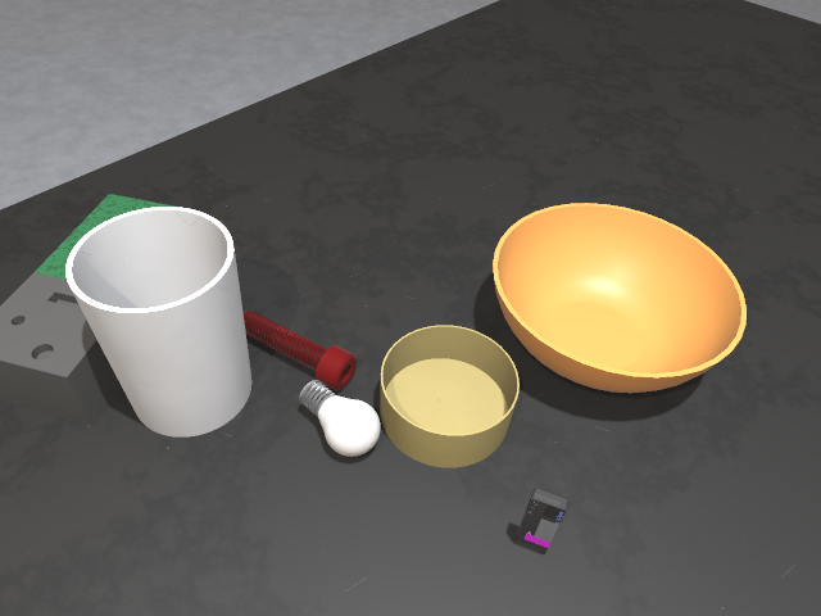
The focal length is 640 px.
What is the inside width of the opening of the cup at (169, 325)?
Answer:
7 cm
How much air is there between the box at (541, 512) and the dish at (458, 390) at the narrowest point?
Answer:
5 cm
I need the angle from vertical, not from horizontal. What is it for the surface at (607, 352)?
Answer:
90°
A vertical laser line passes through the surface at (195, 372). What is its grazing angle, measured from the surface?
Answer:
2°
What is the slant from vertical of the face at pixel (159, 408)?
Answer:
3°
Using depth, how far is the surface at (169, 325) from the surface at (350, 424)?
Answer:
11 cm
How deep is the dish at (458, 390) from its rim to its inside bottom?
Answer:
3 cm
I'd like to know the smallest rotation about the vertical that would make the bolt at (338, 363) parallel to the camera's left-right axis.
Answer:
31°
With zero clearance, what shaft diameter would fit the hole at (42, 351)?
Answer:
1 cm
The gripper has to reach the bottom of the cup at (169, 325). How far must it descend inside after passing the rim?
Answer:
11 cm
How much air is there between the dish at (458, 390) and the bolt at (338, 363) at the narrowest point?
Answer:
2 cm
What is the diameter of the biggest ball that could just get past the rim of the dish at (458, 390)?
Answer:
8 cm
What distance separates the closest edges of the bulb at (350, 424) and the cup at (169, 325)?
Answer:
3 cm
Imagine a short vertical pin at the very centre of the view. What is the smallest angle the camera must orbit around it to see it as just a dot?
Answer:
44°
